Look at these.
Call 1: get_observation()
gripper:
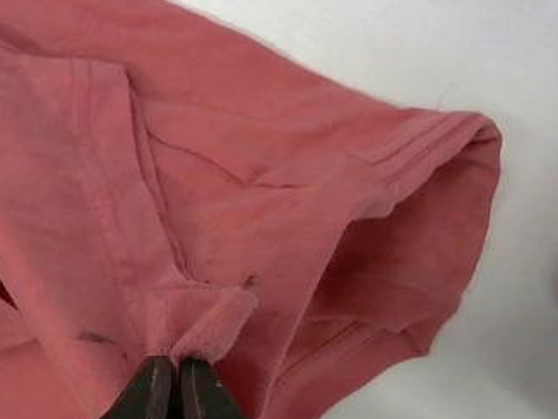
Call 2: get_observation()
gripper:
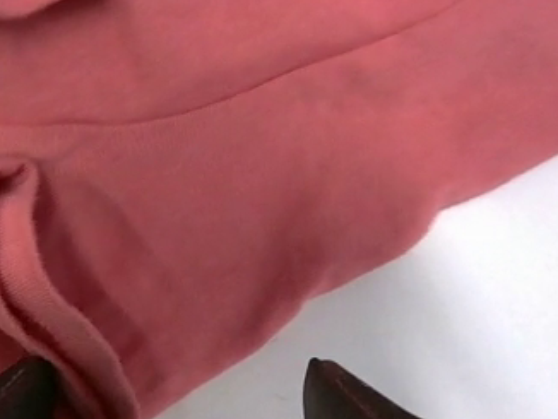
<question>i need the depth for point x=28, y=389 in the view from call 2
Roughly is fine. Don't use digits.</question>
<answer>Twelve centimetres.</answer>
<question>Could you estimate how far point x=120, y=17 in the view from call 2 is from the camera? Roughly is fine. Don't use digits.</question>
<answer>Fifteen centimetres.</answer>
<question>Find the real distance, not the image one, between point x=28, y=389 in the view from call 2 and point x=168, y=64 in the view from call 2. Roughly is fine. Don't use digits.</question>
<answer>Eight centimetres.</answer>
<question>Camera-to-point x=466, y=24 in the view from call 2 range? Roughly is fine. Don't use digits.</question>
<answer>Eighteen centimetres.</answer>
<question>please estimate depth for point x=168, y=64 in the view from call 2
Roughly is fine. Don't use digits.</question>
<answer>Sixteen centimetres.</answer>
